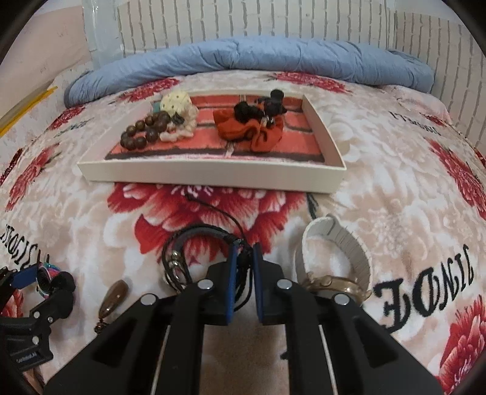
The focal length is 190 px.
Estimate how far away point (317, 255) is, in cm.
14.2
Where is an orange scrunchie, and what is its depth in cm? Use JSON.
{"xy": [264, 139], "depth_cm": 21.8}
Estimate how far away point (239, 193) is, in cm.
19.0
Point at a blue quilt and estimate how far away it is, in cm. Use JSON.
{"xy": [360, 63], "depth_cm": 50.9}
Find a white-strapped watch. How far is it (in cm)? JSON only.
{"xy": [328, 228], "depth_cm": 14.6}
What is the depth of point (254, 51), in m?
0.559
